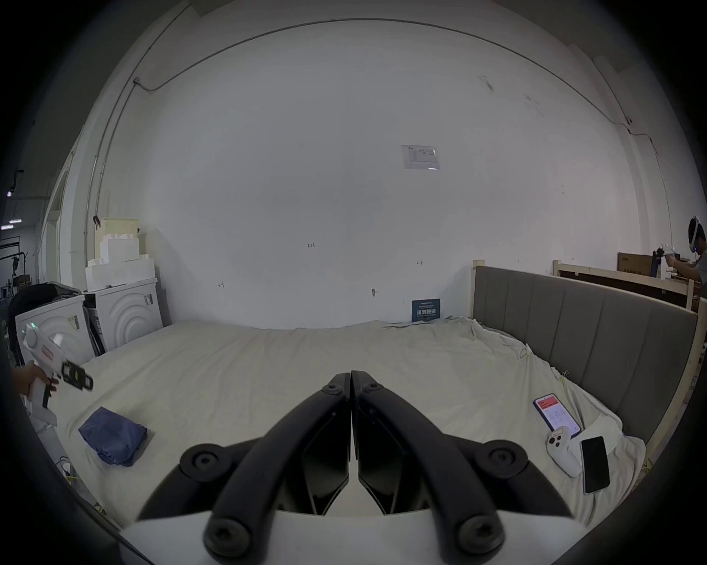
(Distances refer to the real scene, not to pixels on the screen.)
Please estimate how far the spot at (x=411, y=227) lies from the spot at (x=369, y=136). Answer: 0.610 meters.
Please estimate how far the spot at (x=492, y=282) lies from the spot at (x=467, y=279). Answer: 0.285 meters.
Please estimate how far the spot at (x=306, y=385) lies from the spot at (x=298, y=228). Answer: 0.848 meters.
what is the distance from camera to the spot at (x=467, y=279) minus the distance to the spot at (x=306, y=385) Answer: 0.558 meters.
The spot at (x=425, y=283) is how far from the camera? Answer: 1.163 meters.
